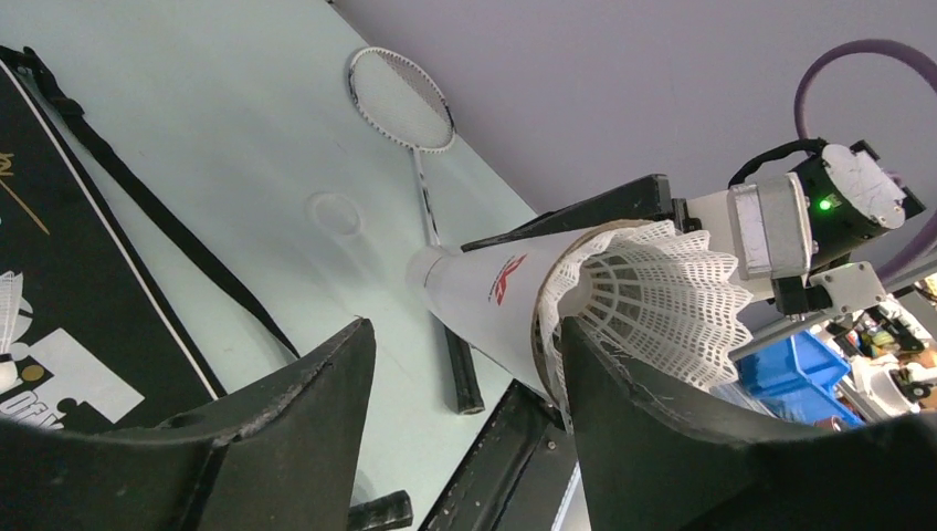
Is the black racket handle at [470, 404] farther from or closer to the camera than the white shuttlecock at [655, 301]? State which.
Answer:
farther
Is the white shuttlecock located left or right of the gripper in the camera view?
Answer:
right
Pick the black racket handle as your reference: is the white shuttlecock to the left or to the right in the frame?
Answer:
right
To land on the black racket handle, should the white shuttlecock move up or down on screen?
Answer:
down
